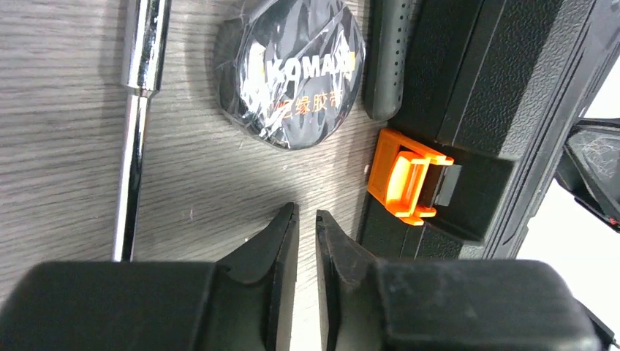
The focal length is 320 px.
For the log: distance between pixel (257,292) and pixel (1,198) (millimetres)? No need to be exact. Straight line: 70 millimeters.
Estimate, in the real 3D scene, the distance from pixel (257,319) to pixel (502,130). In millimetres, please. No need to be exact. My estimate is 124 millimeters.
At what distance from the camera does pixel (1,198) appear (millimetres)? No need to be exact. Depth: 78 millimeters.
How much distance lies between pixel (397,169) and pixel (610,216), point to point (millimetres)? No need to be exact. I get 192 millimeters.
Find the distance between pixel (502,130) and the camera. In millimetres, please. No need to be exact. The depth is 132 millimeters.
